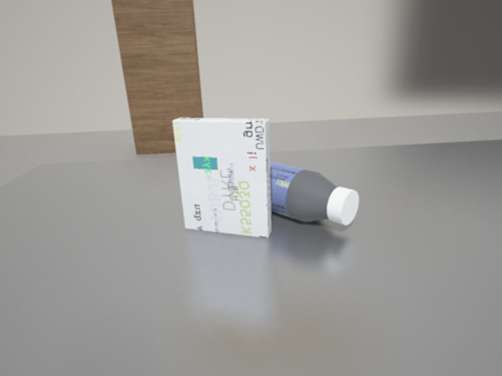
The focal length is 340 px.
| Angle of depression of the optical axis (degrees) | 21° |
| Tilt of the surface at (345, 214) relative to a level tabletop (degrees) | 90° |
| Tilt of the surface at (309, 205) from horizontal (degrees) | 87° |
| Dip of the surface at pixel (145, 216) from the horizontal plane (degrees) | 0° |
